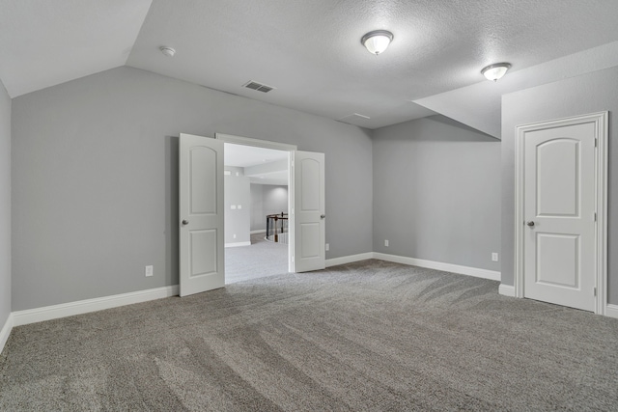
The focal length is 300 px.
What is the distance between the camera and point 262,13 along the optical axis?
7.98ft

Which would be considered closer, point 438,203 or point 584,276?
point 584,276

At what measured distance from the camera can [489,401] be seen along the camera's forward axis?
5.79ft

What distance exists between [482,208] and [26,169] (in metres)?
5.76

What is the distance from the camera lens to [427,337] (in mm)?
2621

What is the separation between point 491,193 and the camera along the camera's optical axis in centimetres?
465

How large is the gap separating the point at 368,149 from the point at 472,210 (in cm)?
233

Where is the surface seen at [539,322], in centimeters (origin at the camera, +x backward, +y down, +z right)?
(-292, 113, 223)

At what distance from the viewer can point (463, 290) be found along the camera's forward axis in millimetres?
3980

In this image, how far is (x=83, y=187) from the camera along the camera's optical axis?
318 cm

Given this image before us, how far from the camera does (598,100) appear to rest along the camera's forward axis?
3.15m

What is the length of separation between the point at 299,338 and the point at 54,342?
205 centimetres

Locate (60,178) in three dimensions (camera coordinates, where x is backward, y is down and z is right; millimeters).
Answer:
(-3057, -283, -2514)

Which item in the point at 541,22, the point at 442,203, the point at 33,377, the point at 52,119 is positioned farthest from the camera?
the point at 442,203

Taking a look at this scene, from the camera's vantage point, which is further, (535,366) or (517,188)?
(517,188)

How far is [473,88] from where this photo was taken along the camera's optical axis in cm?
388

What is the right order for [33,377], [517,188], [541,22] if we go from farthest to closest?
[517,188] > [541,22] > [33,377]

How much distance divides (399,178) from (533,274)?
2.78 meters

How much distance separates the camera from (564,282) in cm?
337

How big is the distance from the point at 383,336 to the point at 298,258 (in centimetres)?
256

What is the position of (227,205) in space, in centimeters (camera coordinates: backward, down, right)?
(-894, -3, -241)

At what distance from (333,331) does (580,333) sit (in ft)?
7.19
